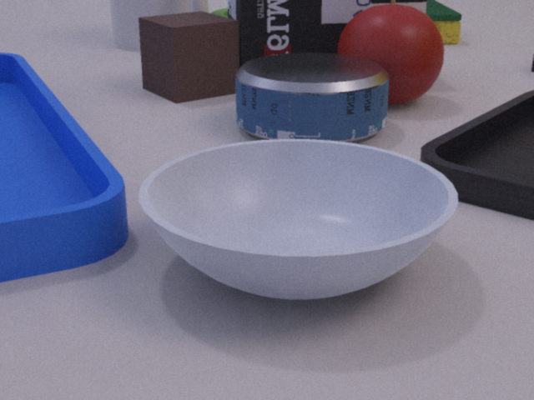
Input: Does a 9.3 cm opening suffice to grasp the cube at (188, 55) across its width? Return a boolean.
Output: True
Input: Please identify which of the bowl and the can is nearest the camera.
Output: the bowl
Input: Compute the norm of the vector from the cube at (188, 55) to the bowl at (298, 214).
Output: roughly 20.9 cm
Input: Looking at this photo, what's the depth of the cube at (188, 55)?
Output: Its depth is about 48.6 cm.
